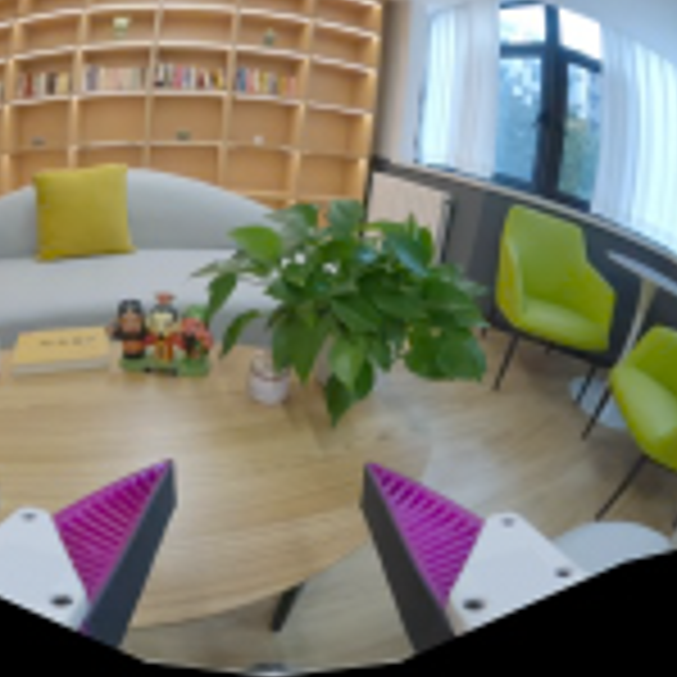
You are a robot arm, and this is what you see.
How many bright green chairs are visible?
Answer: Two chairs.
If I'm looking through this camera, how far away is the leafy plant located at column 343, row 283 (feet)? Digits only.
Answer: 1.8
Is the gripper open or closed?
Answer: The gripper is open.
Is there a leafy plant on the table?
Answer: Yes, a leafy green plant is on the table.
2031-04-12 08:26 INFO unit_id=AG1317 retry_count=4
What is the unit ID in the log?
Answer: AG1317
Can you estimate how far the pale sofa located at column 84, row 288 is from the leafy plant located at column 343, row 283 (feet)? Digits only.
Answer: 3.0
